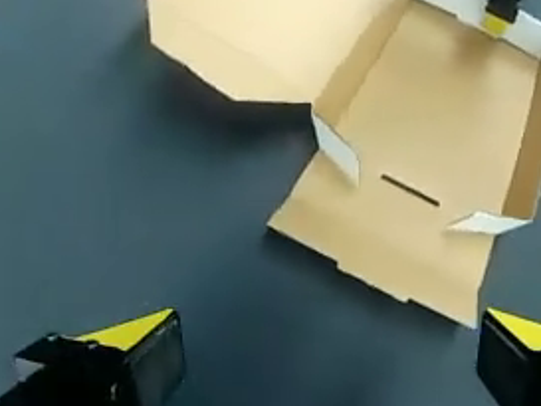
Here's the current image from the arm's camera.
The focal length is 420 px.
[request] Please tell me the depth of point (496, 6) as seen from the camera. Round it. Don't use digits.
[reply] twenty-nine centimetres
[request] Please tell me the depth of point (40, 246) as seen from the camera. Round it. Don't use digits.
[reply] twenty-six centimetres
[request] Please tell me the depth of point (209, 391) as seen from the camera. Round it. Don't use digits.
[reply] twenty-three centimetres
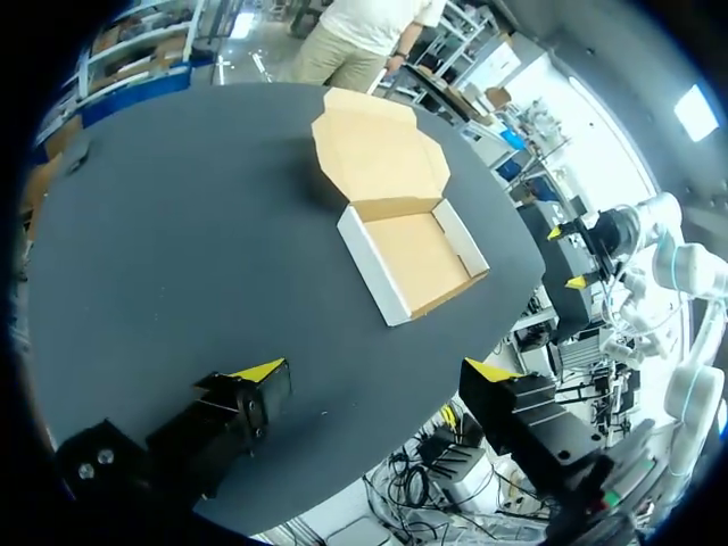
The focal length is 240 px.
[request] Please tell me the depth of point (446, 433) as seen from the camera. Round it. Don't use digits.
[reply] ninety-seven centimetres
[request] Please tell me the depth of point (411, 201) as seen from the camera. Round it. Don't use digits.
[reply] thirty-four centimetres
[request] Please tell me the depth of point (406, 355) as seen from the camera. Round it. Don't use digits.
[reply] twenty-seven centimetres
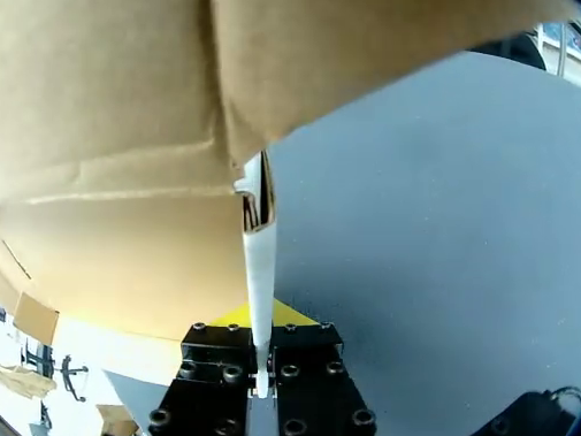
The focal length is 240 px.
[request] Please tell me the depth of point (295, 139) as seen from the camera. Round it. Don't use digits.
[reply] thirty centimetres
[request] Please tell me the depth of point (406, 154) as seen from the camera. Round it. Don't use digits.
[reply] twenty-two centimetres
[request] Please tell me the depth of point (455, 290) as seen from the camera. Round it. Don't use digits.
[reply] fifteen centimetres
